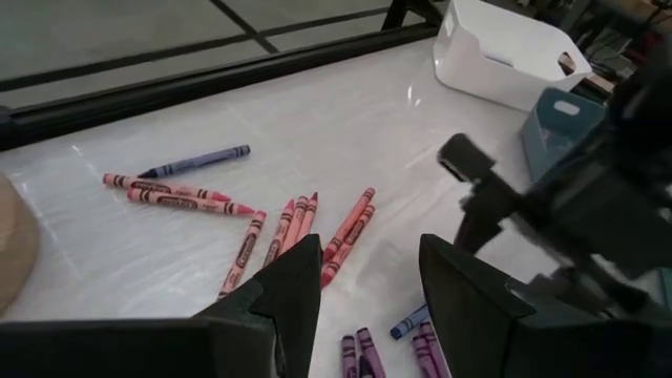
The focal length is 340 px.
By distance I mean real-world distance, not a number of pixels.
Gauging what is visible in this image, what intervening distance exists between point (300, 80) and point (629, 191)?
1.071 ft

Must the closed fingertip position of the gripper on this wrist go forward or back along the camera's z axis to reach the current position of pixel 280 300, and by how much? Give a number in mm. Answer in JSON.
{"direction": "back", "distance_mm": 44}

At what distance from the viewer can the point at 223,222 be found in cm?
25.2

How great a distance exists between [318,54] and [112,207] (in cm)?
29.3

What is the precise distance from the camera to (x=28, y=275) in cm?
19.6

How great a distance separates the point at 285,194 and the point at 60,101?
0.631 ft

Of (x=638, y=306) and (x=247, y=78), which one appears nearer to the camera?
(x=638, y=306)

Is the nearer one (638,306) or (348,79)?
(638,306)

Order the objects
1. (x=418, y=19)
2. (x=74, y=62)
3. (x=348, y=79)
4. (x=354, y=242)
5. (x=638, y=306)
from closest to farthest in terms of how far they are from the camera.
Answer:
(x=638, y=306), (x=354, y=242), (x=348, y=79), (x=418, y=19), (x=74, y=62)

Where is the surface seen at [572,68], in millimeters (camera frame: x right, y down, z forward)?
(341, -180, 491)

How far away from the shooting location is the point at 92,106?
27.6cm

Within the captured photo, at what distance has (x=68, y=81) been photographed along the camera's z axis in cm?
133.5

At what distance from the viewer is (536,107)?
1.416 feet

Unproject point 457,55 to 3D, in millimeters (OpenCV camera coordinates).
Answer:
(158, -183, 453)

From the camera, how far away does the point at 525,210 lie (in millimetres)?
207

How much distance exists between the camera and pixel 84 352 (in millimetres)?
37

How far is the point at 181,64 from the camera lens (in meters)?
1.573

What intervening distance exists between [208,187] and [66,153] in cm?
10.6

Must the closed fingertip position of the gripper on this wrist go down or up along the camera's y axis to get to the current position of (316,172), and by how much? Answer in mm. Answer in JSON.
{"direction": "up", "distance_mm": 36}

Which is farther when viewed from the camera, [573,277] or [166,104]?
[166,104]

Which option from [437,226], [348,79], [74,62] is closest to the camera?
[437,226]

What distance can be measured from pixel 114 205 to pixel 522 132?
46.2 centimetres

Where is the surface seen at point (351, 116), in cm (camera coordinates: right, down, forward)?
(1.4, -8.5, 38.1)

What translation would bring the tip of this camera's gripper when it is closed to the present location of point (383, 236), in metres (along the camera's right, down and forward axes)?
(0.027, 0.018, 0.175)

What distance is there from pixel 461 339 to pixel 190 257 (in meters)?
0.197

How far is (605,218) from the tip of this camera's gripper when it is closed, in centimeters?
14.7

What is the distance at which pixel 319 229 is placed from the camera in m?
0.271
